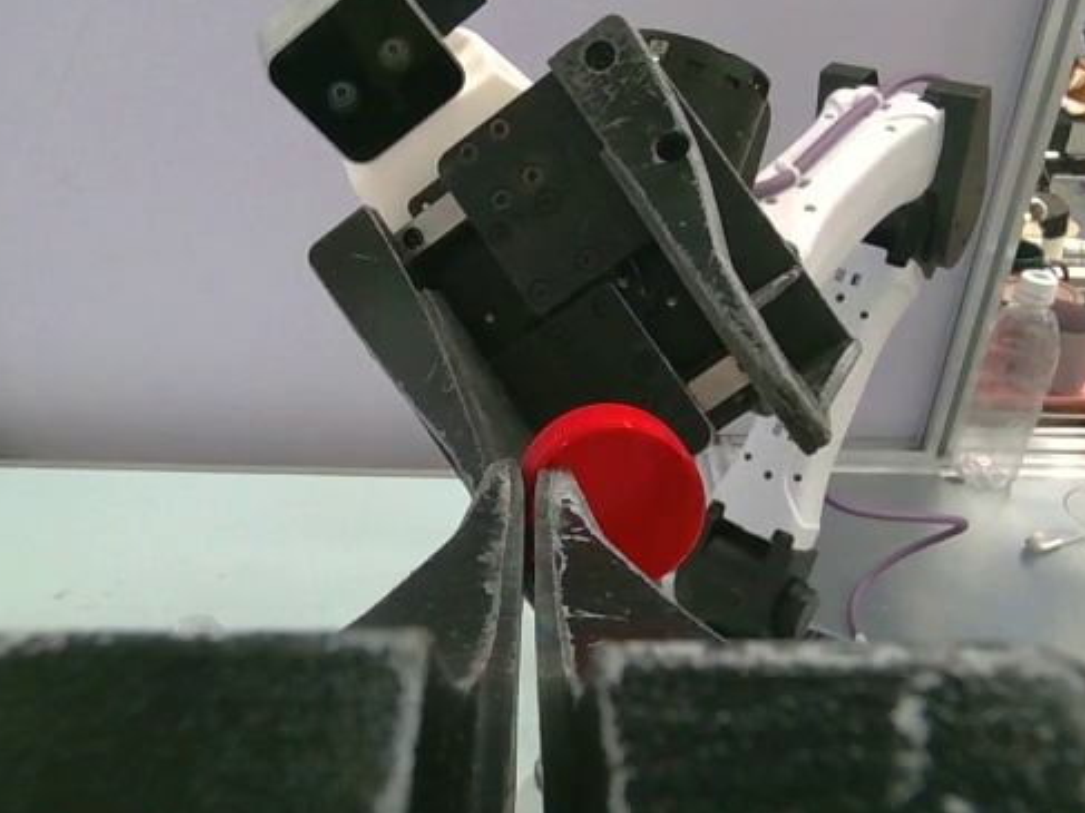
If the gripper were lined up over the small round red plastic cap at column 636, row 473 but meant to reach the white cap at column 1037, row 286, which way should it shift in the image, right or left? Return JSON. Answer: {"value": "right"}
If a reach ended at the small round red plastic cap at column 636, row 473 instead of the bottle at column 1021, row 357, which way must the arm go to fix it, right or left? Return JSON. Answer: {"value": "right"}
Starting at the middle of the photo, does the path to the bottle at column 1021, row 357 head away from or towards the left border? Return JSON. Answer: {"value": "away from"}
For the white cap at column 1037, row 286 to come early in a sideways sweep across the picture, which side should the sweep start on, right or left? Return JSON. Answer: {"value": "right"}
A gripper starting at the camera moves straight at a fixed speed. Which of the small round red plastic cap at column 636, row 473 or the bottle at column 1021, row 357 takes more time to reach? Return JSON. Answer: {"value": "the bottle"}
